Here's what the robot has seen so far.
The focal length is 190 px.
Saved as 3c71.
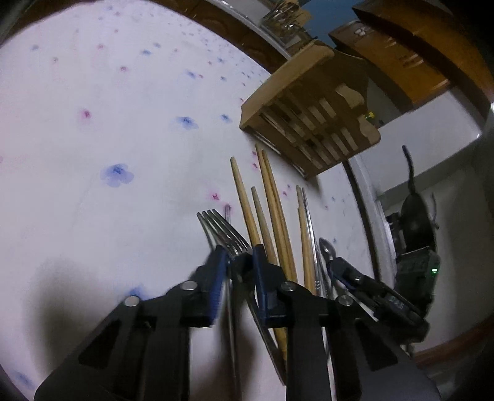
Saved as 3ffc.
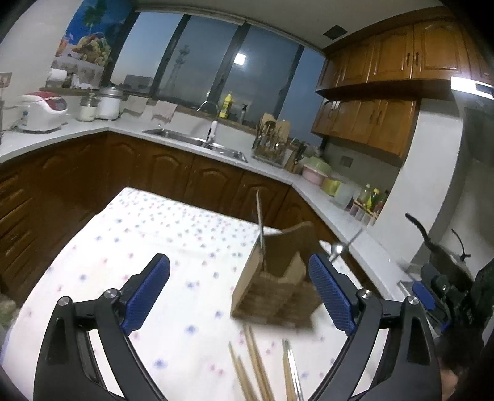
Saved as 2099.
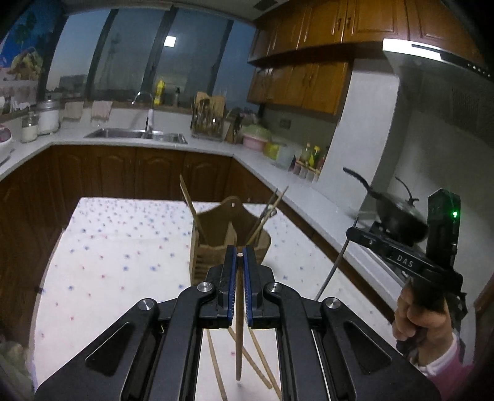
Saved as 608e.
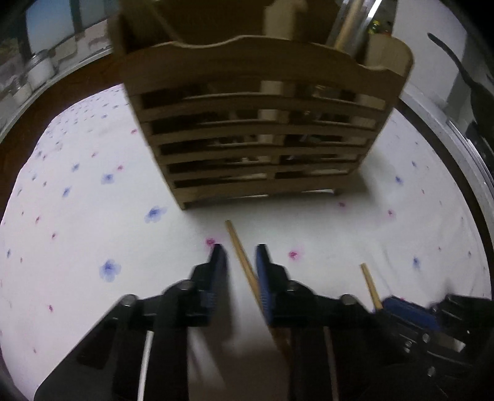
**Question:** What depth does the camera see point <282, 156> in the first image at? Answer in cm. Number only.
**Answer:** 25.6

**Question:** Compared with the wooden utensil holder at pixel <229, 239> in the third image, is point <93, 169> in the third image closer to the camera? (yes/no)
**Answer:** no

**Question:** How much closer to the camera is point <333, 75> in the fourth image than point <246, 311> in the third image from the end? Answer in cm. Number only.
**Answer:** 22.0

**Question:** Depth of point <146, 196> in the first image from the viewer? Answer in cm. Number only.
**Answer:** 10.7

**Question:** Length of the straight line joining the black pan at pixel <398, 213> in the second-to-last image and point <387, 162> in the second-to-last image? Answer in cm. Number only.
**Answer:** 36.8

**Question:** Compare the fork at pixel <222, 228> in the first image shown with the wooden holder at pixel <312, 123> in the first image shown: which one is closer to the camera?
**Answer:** fork

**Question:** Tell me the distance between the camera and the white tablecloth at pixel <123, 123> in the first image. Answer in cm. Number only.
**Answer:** 11.0

